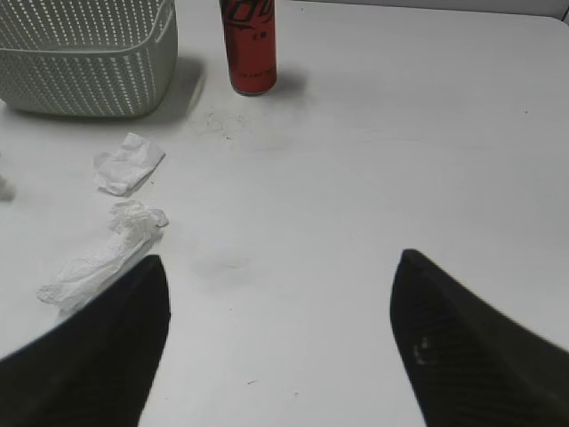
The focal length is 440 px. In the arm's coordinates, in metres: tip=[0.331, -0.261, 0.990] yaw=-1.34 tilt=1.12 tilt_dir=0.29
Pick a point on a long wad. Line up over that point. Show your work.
Long wad: at (102, 258)
Going straight down, the gripper lands: below the image
Error right in the image ≈ -0.160 m
Error up in the image ≈ 0.130 m
Image right, in the arm's axes = (cos(yaw), sin(yaw)) = (cos(-1.34), sin(-1.34)) = (0.229, -0.973)
Image up, in the arm's axes = (-sin(yaw), cos(yaw)) = (0.973, 0.229)
Move = error right * image right + error up * image up = -0.160 * (0.229, -0.973) + 0.130 * (0.973, 0.229) = (0.090, 0.185) m
Goal = tip + move = (0.331, -0.261) + (0.090, 0.185) = (0.421, -0.076) m
Length of the move = sqrt(0.090^2 + 0.185^2) = 0.206 m
Lined up before the move (within 0.02 m)? 0.206 >= 0.02, so no
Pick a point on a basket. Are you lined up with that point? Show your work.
Basket: at (89, 58)
Going straight down, the gripper lands: below the image
Error right in the image ≈ -0.185 m
Error up in the image ≈ 0.302 m
Image right, in the arm's axes = (cos(yaw), sin(yaw)) = (cos(-1.34), sin(-1.34)) = (0.229, -0.973)
Image up, in the arm's axes = (-sin(yaw), cos(yaw)) = (0.973, 0.229)
Move = error right * image right + error up * image up = -0.185 * (0.229, -0.973) + 0.302 * (0.973, 0.229) = (0.251, 0.249) m
Goal = tip + move = (0.331, -0.261) + (0.251, 0.249) = (0.582, -0.012) m
Length of the move = sqrt(0.251^2 + 0.249^2) = 0.354 m
Lined up (within 0.02 m)? 0.354 >= 0.02, so no
